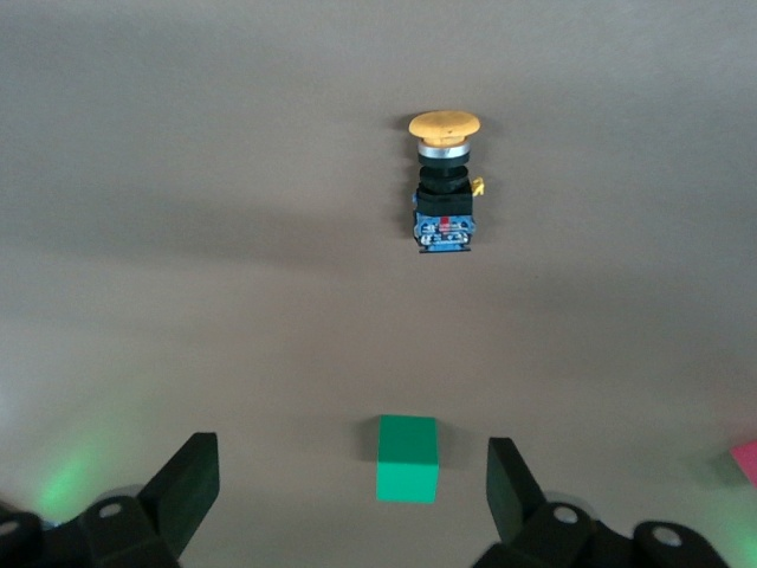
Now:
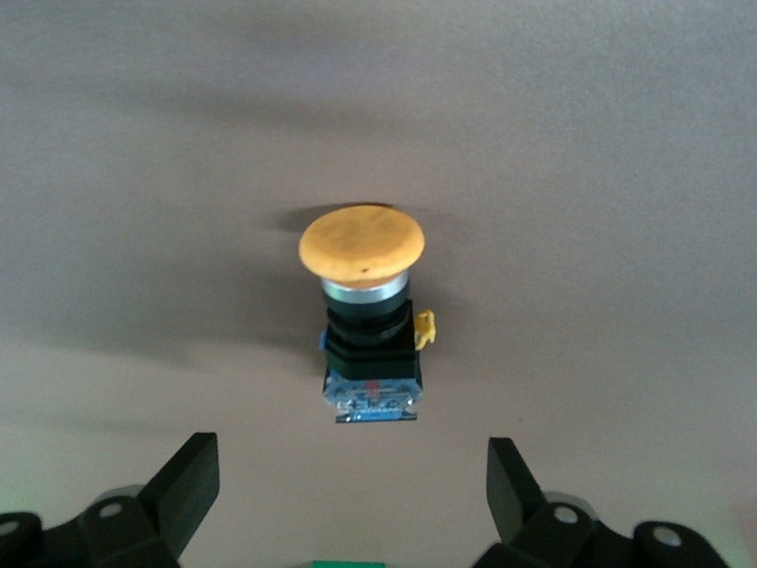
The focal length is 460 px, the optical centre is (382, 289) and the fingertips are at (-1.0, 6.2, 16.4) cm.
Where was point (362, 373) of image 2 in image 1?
[439, 211]
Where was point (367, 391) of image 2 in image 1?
[441, 225]
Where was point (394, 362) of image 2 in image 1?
[459, 202]
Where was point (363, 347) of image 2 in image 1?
[441, 193]
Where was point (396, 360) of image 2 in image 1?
[460, 200]
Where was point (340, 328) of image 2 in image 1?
[428, 179]
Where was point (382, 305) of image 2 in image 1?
[456, 160]
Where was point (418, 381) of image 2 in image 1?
[472, 219]
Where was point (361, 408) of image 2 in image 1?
[436, 241]
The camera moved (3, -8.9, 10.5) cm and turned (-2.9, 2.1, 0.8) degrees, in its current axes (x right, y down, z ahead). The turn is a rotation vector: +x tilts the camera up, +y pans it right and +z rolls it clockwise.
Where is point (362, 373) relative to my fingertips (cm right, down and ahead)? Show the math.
Same point in image 1: (439, 211)
Lens distortion: small
Without the rotation = (439, 211) rotated by (2.9, -2.1, -0.8) degrees = (421, 186)
Disparity in y = 186 - 373 = -187 px
Pixels from centre = 186 - 289 = -103 px
Depth = (focal length * move down - pixels from centre * move ahead) / disparity = (460 * (-8.9) - (-103) * 10.5) / (-187) = (-4094 - (-1081.5)) / (-187) = -3012.5 / (-187) = 16.1 cm
Right of the camera = (x - centre x) * depth / focal length = (362 - 382) * 16.1 / 460 = -0.7 cm
Down from the camera = (y - centre y) * depth / focal length = (373 - 289) * 16.1 / 460 = 2.9 cm
Offset = (right, down, depth) - fingertips = (-0.7, 2.9, 16.1) - (-1.0, 6.2, 16.4) = (0.3, -3.3, -0.3) cm
Between the fingers? no
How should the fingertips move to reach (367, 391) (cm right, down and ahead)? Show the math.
Same point in image 1: (441, 225)
Lens distortion: small
Without the rotation = (441, 225) rotated by (2.9, -2.1, -0.8) degrees = (423, 201)
Disparity in y = 201 - 391 = -190 px
Pixels from centre = 201 - 289 = -88 px
Depth = (focal length * move down - pixels from centre * move ahead) / disparity = (460 * (-8.9) - (-88) * 10.5) / (-190) = (-4094 - (-924)) / (-190) = -3170 / (-190) = 16.7 cm
Right of the camera = (x - centre x) * depth / focal length = (367 - 382) * 16.7 / 460 = -0.5 cm
Down from the camera = (y - centre y) * depth / focal length = (391 - 289) * 16.7 / 460 = 3.7 cm
Offset = (right, down, depth) - fingertips = (-0.5, 3.7, 16.7) - (-1.0, 6.2, 16.4) = (0.5, -2.5, 0.3) cm
Between the fingers? no
